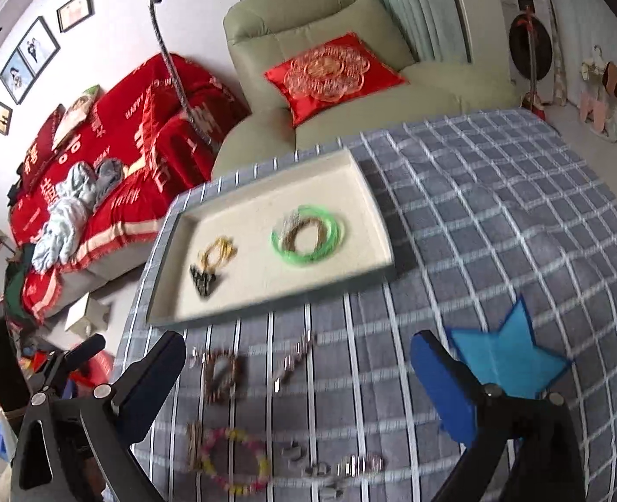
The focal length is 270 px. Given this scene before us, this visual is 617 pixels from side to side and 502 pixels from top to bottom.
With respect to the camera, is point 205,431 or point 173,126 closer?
point 205,431

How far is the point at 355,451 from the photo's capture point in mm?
160

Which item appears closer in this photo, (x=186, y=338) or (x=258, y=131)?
(x=186, y=338)

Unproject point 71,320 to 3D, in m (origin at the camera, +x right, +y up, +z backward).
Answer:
(-1.440, -0.414, -1.109)

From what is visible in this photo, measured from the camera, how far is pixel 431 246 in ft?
0.824

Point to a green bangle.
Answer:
[308,235]

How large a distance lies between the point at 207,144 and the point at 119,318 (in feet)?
3.715

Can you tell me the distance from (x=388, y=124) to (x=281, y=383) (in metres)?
0.621

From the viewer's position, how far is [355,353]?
0.699ft

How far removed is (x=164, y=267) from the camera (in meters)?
0.338

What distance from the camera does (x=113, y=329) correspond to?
1.192 metres

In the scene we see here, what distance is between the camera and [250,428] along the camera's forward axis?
196 mm

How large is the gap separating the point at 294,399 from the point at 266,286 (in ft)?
0.414

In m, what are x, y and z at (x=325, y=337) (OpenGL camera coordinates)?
(0.016, -0.078, -0.232)

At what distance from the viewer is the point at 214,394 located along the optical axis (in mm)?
224

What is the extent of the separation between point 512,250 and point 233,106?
58.19 inches

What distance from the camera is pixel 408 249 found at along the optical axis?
258 millimetres

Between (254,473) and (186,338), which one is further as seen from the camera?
(186,338)
